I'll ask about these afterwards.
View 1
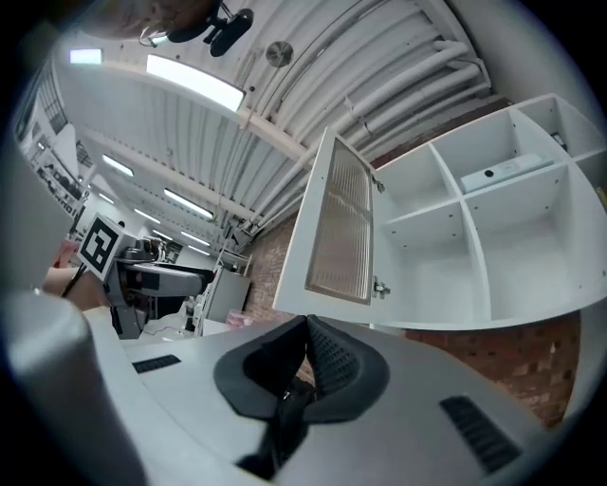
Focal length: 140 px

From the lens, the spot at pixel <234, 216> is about 389.0 centimeters away.
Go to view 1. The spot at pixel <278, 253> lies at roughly 212.0 centimeters from the camera.
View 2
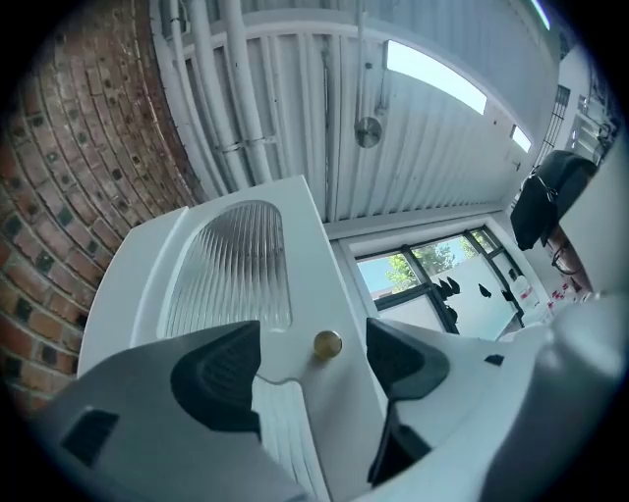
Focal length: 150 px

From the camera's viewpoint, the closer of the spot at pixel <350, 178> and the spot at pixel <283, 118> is the spot at pixel <283, 118>.
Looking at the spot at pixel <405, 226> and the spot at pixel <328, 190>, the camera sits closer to the spot at pixel <328, 190>.
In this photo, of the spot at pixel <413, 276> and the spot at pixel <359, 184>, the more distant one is the spot at pixel <413, 276>.
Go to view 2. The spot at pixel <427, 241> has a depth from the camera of 206.9 centimeters.
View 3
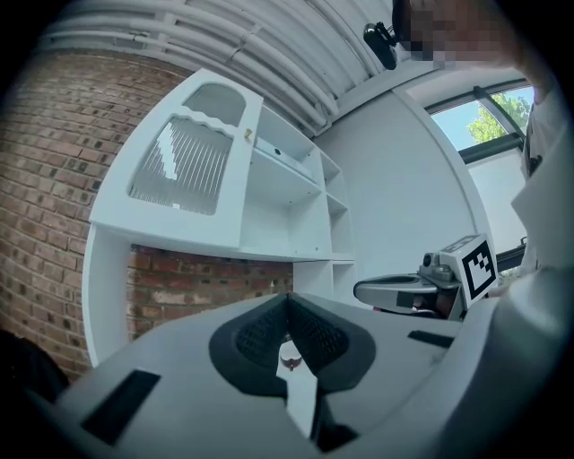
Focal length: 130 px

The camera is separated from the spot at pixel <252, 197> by 65.2 centimeters.
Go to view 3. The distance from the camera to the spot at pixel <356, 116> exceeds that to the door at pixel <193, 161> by 81.6 centimeters.
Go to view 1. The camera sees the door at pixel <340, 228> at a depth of 34.9 centimeters.
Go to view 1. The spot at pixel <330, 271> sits 29.3 centimeters from the camera.
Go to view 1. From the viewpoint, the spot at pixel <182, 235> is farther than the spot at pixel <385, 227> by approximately 387.6 centimeters.
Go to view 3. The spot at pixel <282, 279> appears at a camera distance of 77.7 centimeters.
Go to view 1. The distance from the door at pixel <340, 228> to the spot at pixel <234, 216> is 420.3 centimeters.
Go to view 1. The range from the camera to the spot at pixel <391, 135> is 91.4 centimeters.
